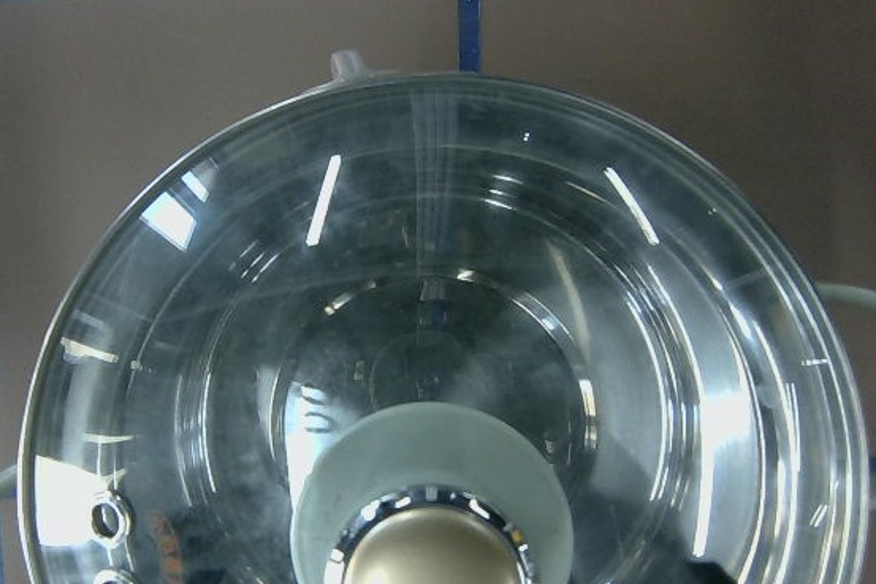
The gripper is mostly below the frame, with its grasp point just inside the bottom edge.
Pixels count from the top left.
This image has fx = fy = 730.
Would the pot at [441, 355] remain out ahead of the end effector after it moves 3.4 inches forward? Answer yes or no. yes
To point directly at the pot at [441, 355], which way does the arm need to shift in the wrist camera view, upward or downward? Up in the wrist-cam view.
